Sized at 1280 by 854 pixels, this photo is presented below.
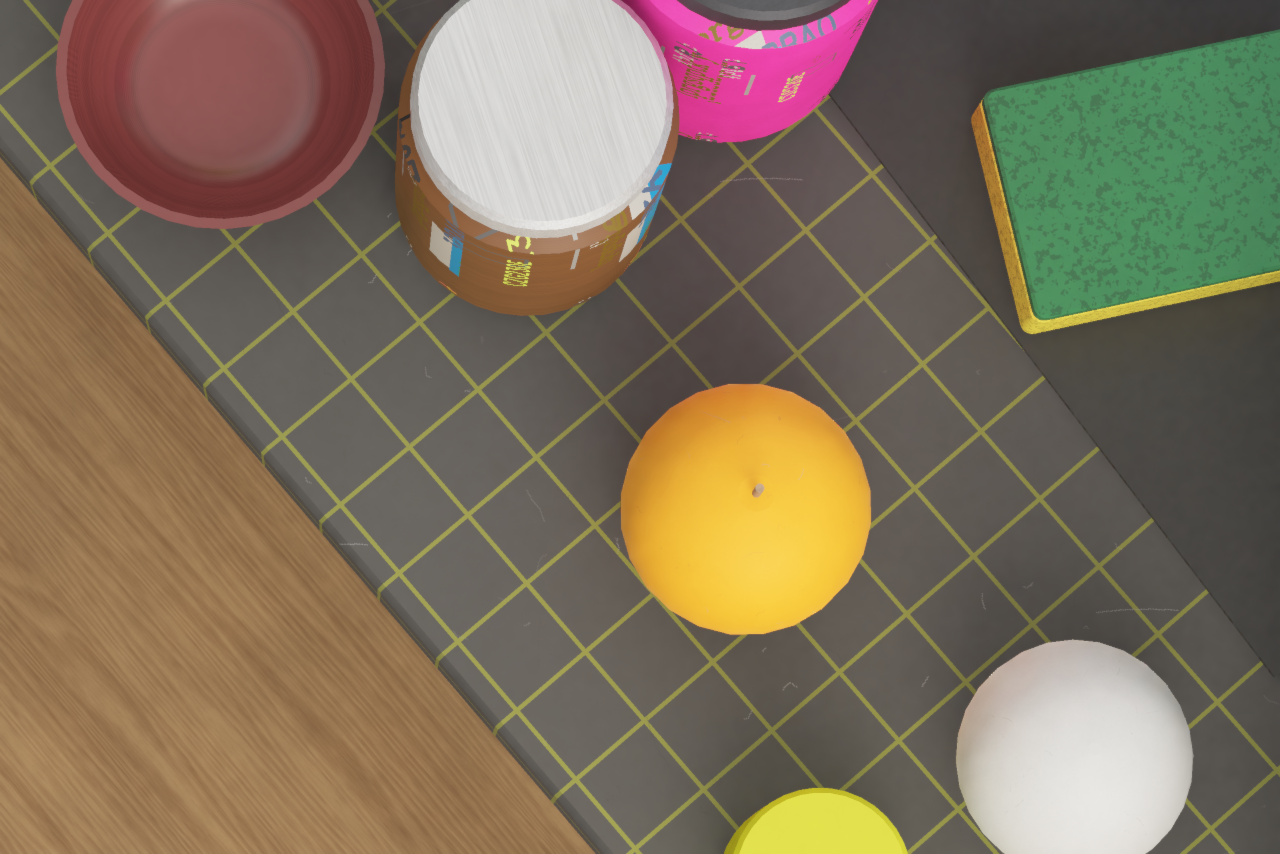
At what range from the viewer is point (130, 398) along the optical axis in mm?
1889

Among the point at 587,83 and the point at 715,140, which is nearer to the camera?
the point at 587,83

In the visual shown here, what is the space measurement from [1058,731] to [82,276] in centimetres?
82.2

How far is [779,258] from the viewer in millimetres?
1256

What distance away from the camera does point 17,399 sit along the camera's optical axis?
1.885 metres

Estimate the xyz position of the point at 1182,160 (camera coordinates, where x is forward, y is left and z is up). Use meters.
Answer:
(1.237, -0.157, 0.077)

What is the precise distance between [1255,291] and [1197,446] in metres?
0.050

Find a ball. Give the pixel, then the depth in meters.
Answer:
[1074, 753], 1.172 meters

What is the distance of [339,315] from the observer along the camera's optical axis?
4.083 ft

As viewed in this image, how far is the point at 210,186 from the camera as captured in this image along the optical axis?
1240 mm

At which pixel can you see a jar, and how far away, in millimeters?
(533, 149), 1135 millimeters

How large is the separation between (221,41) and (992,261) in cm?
23.6

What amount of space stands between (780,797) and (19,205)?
802mm

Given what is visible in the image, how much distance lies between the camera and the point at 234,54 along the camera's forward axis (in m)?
1.250

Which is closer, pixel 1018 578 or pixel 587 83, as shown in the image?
pixel 587 83

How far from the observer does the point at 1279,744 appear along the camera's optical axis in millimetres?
1244

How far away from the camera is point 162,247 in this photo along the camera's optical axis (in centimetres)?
124.4

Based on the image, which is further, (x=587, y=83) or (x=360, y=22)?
(x=360, y=22)

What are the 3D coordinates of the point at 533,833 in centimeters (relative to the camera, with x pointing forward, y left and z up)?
(187.1, 4.7, -17.9)
